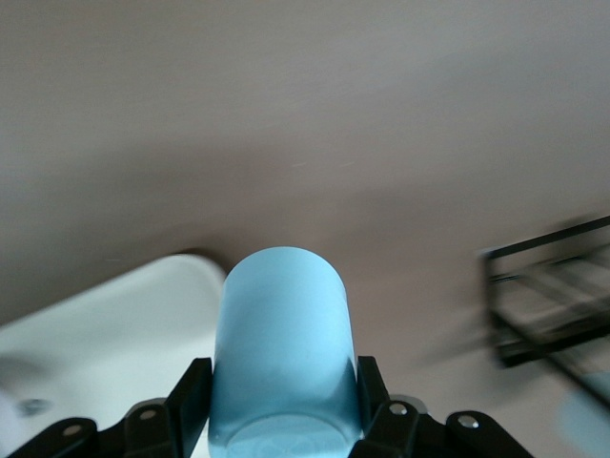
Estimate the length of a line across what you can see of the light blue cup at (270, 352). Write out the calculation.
Real span ≈ 5.6 cm
Opposite edges: (215, 352), (353, 352)
Apparent span = 353 - 215 = 138 px
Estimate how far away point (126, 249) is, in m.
0.296
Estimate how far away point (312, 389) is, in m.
0.123
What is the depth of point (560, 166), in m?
0.338
